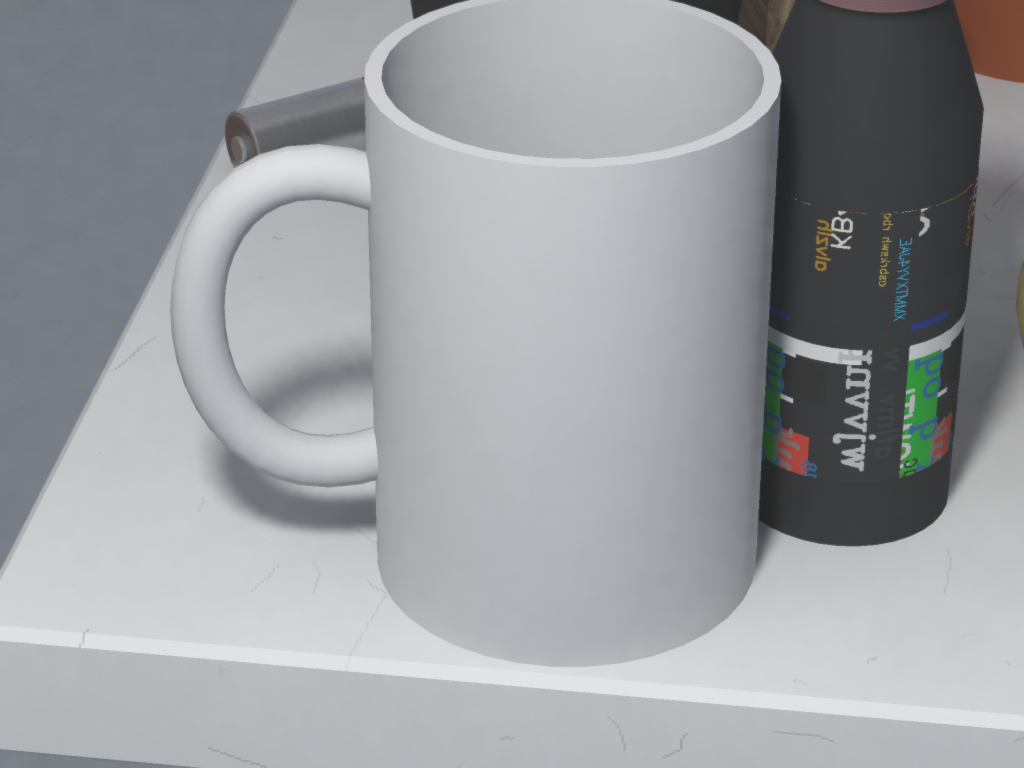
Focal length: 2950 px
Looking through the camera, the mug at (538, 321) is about 50.7 centimeters away.
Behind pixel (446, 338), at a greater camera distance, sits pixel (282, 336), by 13.2 centimeters.
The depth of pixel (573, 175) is 49.2 centimeters.
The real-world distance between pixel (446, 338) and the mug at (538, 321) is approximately 1.9 centimeters.
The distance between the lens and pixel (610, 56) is 55.7 centimeters.
